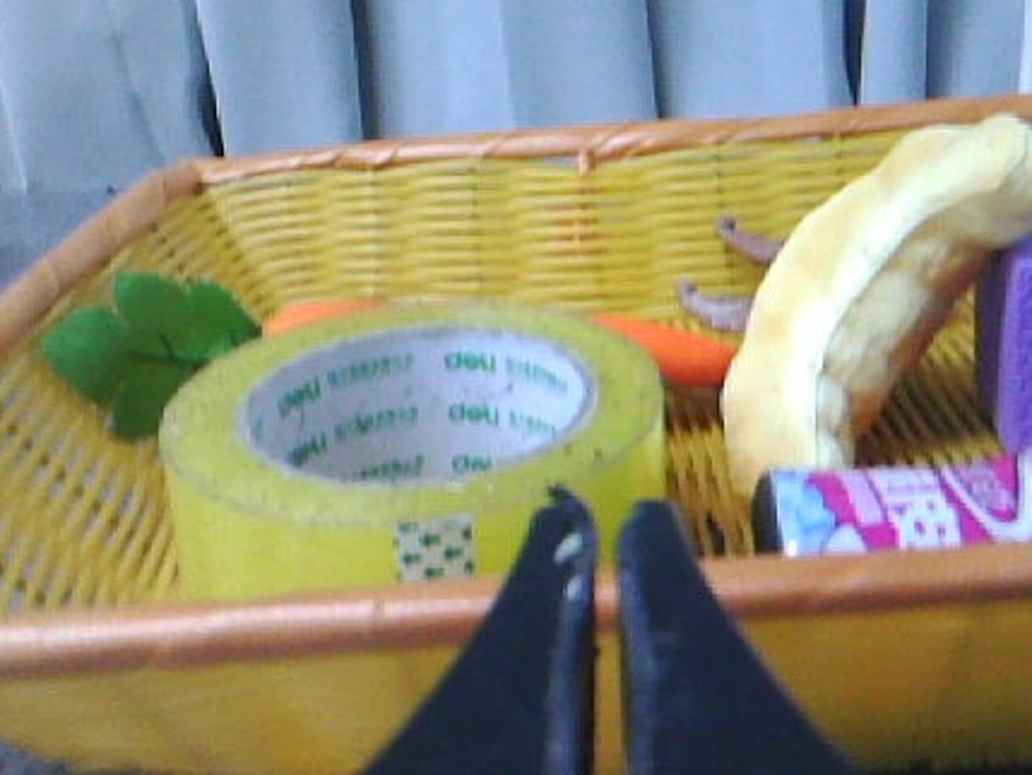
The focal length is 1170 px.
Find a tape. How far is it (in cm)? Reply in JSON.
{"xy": [381, 446], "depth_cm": 31.3}
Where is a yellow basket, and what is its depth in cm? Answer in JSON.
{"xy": [958, 641], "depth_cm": 18.2}
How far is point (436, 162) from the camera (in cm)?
43.7
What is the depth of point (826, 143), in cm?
43.4
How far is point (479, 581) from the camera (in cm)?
17.7
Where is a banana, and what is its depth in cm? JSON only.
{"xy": [857, 292], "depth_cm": 31.4}
